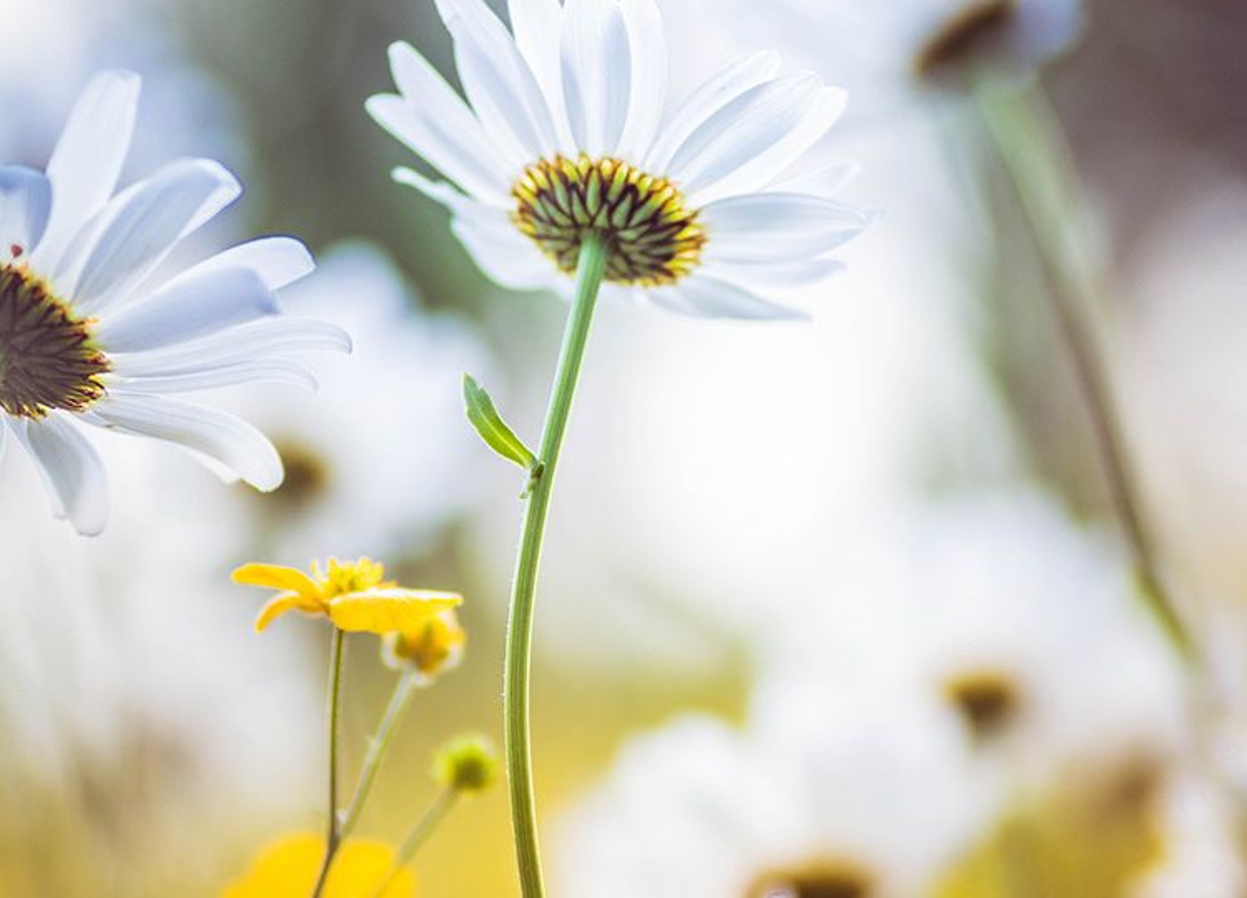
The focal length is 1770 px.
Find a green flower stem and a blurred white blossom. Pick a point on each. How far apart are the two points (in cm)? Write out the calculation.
Green flower stem: at (1079, 311), depth ≈ 21.6 cm
Blurred white blossom: at (777, 809), depth ≈ 20.5 cm
Gap across the image ≈ 7.0 cm
Depth gap = 21.6 - 20.5 = 1.1 cm
Straight-line distance = sqrt(gap across the image^2 + depth gap^2) = sqrt(7.0^2 + 1.1^2) = 7.1 cm
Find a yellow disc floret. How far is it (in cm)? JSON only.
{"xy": [609, 215], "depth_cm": 15.0}
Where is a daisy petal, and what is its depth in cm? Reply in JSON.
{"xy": [235, 348], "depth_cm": 13.6}
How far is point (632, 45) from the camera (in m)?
0.141
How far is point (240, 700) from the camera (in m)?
0.238
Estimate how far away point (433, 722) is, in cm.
28.8
